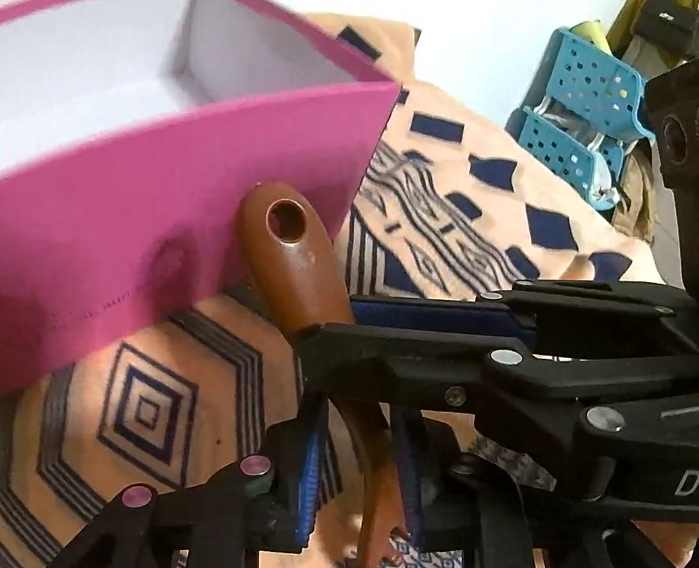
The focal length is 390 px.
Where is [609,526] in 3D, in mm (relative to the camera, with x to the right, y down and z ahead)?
(50, 47, 53)

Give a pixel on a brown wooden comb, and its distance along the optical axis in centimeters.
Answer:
[295,261], 8.9 centimeters

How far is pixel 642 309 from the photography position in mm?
100

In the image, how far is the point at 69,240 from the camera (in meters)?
0.102

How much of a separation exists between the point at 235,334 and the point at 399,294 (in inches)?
3.68

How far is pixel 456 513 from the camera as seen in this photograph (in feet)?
0.219

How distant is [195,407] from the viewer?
0.504 ft

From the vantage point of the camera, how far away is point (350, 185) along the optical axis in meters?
0.198

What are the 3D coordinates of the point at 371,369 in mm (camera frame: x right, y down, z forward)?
(5, 20, 89)

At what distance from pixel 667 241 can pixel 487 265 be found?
4.224 feet

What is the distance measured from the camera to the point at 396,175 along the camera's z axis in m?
0.285

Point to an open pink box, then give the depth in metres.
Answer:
(103, 255), 0.119 metres

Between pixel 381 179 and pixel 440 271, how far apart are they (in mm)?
87

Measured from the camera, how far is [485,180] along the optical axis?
332mm

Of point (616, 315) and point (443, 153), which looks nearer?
point (616, 315)

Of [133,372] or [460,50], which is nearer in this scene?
[133,372]

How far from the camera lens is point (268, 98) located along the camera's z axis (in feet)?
0.395

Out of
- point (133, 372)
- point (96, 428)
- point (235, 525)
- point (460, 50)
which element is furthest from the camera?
point (460, 50)

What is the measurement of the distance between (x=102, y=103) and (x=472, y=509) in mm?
355
